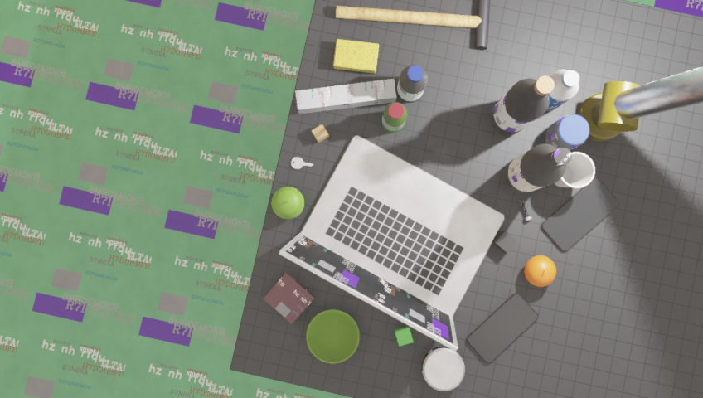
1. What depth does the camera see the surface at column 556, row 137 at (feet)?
approximately 4.8 feet
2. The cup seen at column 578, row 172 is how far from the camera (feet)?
approximately 5.0 feet
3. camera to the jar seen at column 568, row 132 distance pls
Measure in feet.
approximately 4.8 feet
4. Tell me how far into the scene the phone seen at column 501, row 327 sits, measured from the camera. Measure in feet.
approximately 5.0 feet
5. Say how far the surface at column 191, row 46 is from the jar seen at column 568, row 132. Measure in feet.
approximately 4.4 feet
